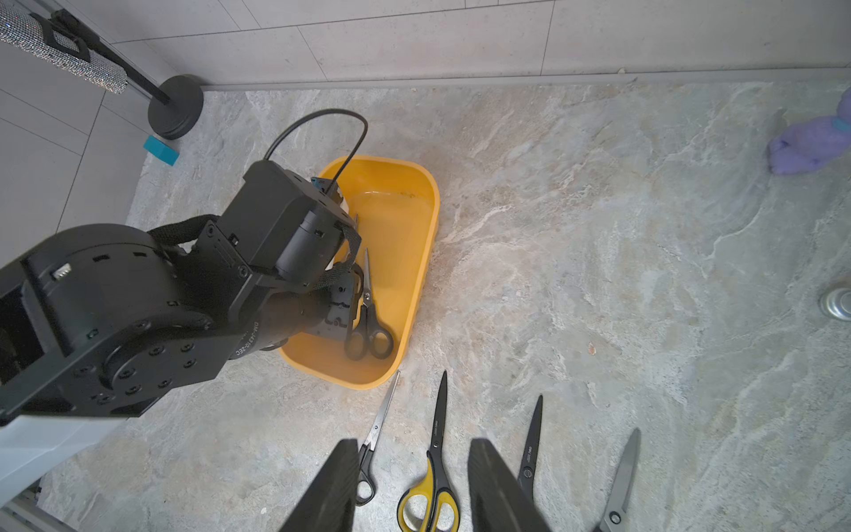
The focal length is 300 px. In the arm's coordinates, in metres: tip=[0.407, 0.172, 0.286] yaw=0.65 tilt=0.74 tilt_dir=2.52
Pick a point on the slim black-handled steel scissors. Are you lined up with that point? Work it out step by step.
Slim black-handled steel scissors: pixel (368, 449)
Spot straight below the gripper: (473, 383)
Error right in the picture ≈ -0.132 m
Error up in the picture ≈ -0.077 m
Picture right, in the arm's axes = (cos(yaw), sin(yaw)) = (cos(0.65), sin(0.65)) = (0.796, 0.605)
Picture up, in the arm's axes = (-sin(yaw), cos(yaw)) = (-0.605, 0.796)
Move = error right × picture right + error up × picture up = -0.132 × (0.796, 0.605) + (-0.077) × (-0.605, 0.796) = (-0.058, -0.141) m
Target = tip + move = (0.407, 0.172) + (-0.058, -0.141) = (0.349, 0.031) m
Length of the move = √((-0.058)² + (-0.141)²) = 0.152 m
Lined up (within 0.02 m)? 0.152 ≥ 0.02, so no
